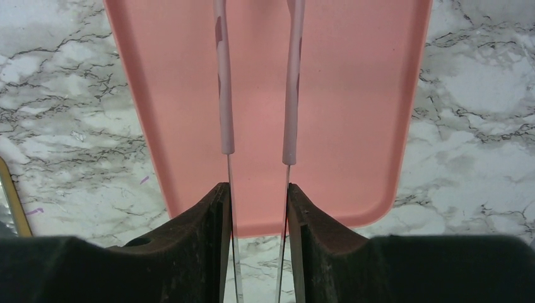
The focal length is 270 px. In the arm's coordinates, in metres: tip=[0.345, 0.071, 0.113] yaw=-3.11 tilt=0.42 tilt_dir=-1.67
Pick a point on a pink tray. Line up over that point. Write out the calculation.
Pink tray: pixel (363, 35)
Where the gripper would land: (256, 125)
Offset right in the picture ~ 0.082 m
Offset up in the picture ~ 0.071 m
Picture right, in the arm's axes = (cos(yaw), sin(yaw)) = (cos(-3.11), sin(-3.11)) = (-1.000, -0.032)
Picture up, in the arm's axes = (-sin(yaw), cos(yaw)) = (0.032, -1.000)
Move = offset right * picture right + offset up * picture up = 0.082 * (-1.000, -0.032) + 0.071 * (0.032, -1.000) = (-0.080, -0.074) m
Goal = tip + move = (0.345, 0.071) + (-0.080, -0.074) = (0.265, -0.003) m
Distance to move = sqrt((-0.080)**2 + (-0.074)**2) = 0.109 m
Lined up before the move (within 0.02 m)? 0.109 >= 0.02, so no
